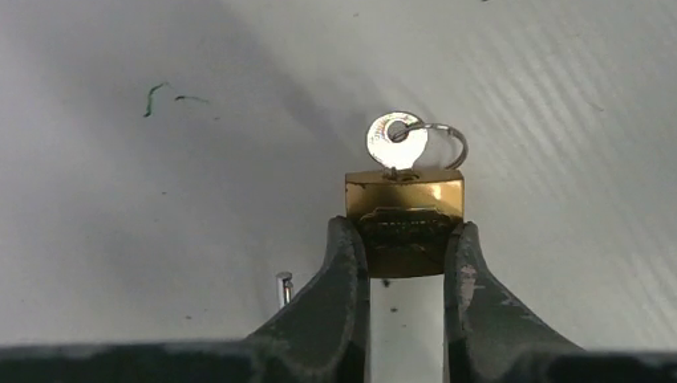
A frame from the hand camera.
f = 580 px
**What is the depth value of the small padlock near (406, 200)? Use centimeters. Round it. Don't use digits.**
fourteen centimetres

**Quick check: how far is the small padlock near (406, 200) from point (482, 61)? Use centimeters. Round it. Don't use digits.**
five centimetres

**At what distance from the camera does point (446, 102) appear? Use centimeters. Round it. Don't use digits.**
fifteen centimetres

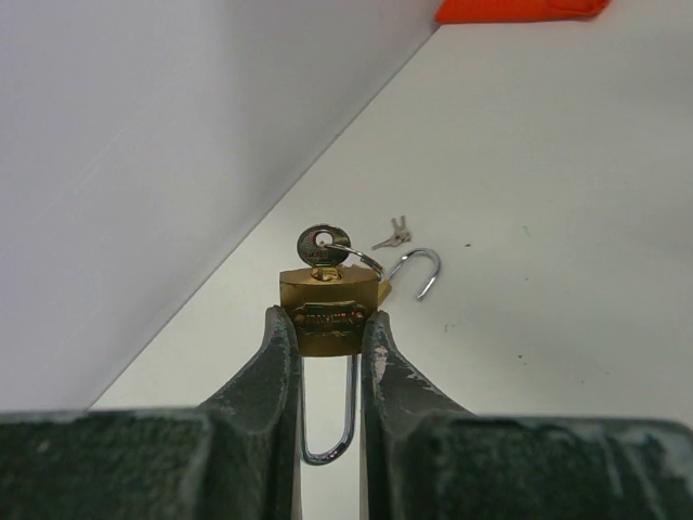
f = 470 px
**What is the depth value of point (275, 407)? Use centimeters. Round it. Don't use digits.**
eight centimetres

**Quick check: how far is point (275, 407) from the key near (317, 250)? Use centimeters. Round it. Don't use digits.**
seven centimetres

**At what distance from the camera does the key near (317, 250) appear? Use centimeters. Round it. Don't use digits.**
fourteen centimetres

